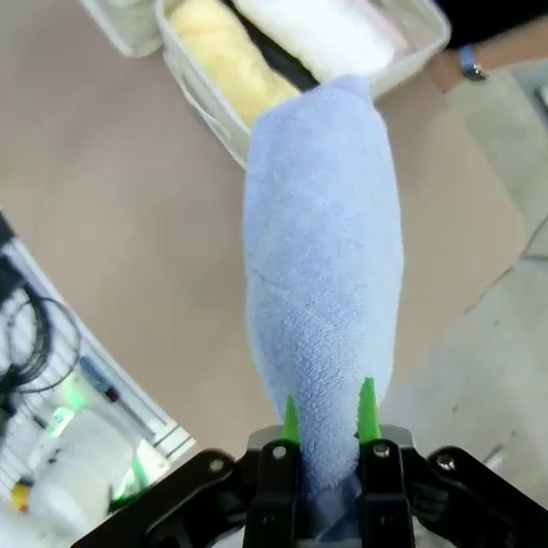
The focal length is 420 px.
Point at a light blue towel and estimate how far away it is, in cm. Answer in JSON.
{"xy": [324, 259], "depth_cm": 15.6}
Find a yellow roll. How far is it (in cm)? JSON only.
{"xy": [212, 33], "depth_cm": 37.9}
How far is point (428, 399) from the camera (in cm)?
170.0
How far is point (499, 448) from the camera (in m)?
1.870
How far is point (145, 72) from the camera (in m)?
0.452
